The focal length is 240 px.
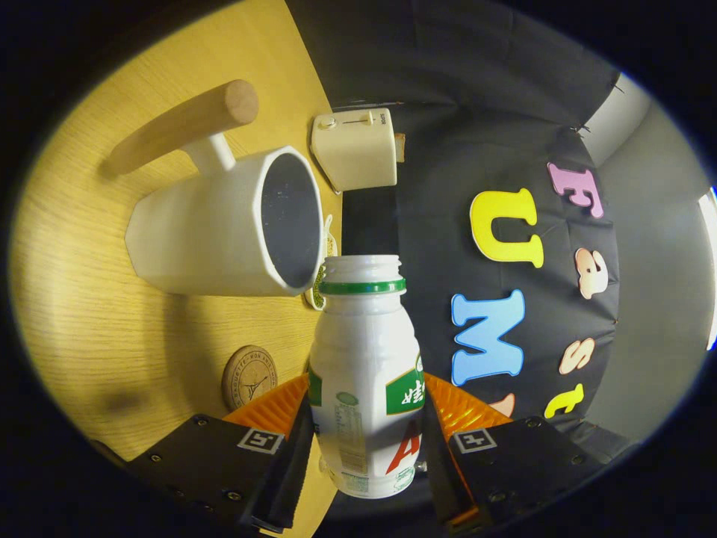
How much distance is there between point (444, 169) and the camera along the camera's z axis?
79.6 centimetres

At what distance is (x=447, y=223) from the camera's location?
2.534 ft

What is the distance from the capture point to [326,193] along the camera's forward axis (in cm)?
55.9

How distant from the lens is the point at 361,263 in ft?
0.326

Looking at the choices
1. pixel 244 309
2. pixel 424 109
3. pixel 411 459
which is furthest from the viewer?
pixel 424 109

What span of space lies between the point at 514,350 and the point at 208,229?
36.83 inches

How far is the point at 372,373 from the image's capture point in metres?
0.089

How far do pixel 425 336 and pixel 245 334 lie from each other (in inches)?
25.63

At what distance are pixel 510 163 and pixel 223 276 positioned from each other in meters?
1.094

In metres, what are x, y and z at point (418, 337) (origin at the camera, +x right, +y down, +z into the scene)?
(0.191, 0.250, 0.737)

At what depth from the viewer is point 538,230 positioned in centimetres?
74.1

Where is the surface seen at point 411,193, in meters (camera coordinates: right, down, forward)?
(0.178, -0.298, 0.794)

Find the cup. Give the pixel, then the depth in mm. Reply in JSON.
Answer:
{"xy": [223, 224], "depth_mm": 62}

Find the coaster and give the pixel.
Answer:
[248, 375]

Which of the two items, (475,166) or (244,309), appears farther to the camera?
(475,166)

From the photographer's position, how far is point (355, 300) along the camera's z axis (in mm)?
97

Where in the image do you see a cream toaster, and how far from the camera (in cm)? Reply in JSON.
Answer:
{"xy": [356, 147], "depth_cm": 41.6}

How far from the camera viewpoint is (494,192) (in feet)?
2.531

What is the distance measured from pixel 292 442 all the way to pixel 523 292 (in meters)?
0.893

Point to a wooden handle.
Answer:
(186, 122)

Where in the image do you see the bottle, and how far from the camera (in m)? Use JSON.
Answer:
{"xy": [365, 374], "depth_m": 0.089}

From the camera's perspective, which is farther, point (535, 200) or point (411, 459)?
point (535, 200)

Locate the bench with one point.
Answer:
(81, 314)
